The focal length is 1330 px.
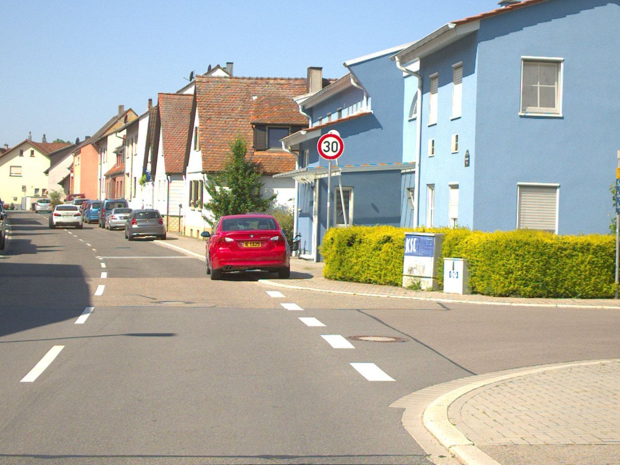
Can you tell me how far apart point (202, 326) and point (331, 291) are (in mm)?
7986

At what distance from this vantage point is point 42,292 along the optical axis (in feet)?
79.4

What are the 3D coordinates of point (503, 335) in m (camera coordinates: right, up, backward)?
(2.55, -1.35, -17.48)

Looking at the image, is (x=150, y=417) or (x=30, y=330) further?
(x=30, y=330)

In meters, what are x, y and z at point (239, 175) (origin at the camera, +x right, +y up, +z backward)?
(-3.21, 2.57, -60.11)

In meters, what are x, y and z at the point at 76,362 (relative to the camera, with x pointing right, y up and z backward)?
(-2.37, -1.30, -13.43)

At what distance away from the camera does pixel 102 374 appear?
40.9ft

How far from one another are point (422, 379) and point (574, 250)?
11977 millimetres

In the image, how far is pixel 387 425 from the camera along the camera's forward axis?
9.72m

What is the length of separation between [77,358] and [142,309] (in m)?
6.86

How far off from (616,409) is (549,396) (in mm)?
833

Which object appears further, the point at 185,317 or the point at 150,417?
the point at 185,317

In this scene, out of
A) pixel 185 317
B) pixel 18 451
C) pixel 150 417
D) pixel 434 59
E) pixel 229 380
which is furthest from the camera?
pixel 434 59

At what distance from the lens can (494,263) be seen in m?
24.7

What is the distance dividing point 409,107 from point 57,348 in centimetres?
2602

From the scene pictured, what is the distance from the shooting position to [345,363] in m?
13.9

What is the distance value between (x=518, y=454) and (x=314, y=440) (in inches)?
56.0

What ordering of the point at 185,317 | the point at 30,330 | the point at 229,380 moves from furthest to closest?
the point at 185,317, the point at 30,330, the point at 229,380

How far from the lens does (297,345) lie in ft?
50.9

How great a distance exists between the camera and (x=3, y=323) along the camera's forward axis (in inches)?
693

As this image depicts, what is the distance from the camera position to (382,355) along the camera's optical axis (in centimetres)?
1465

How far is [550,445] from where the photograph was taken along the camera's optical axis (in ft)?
28.9
